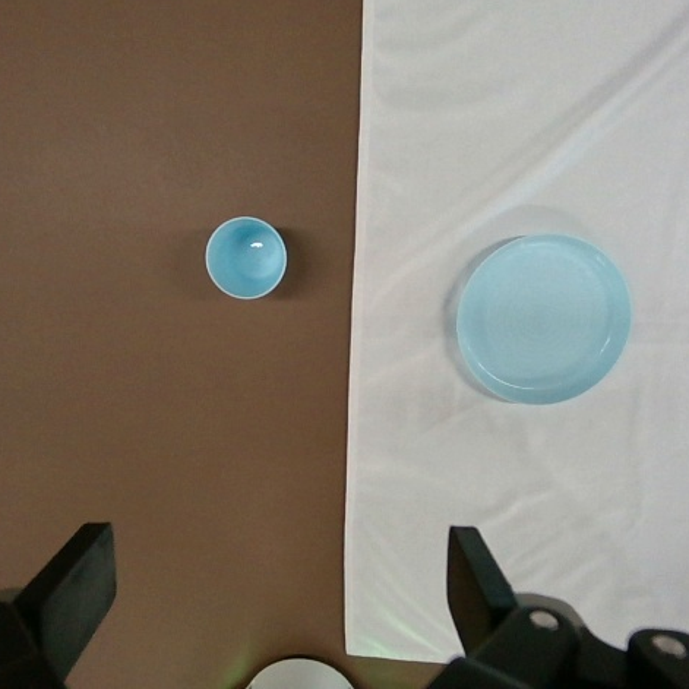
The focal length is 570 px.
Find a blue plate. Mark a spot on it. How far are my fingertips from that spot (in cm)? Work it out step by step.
Where the fingertips would meet: pixel (280, 558), depth ≈ 16.4 cm
Blue plate: pixel (544, 318), depth ≈ 61.4 cm
Forward = object depth − fingertip depth = 61.4 − 16.4 = 45.0 cm
Right of the fingertips ≈ 25.9 cm
Down from the fingertips ≈ -9.1 cm
Total distance = √(forward² + right² + down²) = √(45.0² + 25.9² + (-9.1)²) = 52.7 cm
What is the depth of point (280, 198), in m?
0.602
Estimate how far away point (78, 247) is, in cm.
61.7
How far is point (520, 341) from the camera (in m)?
0.619
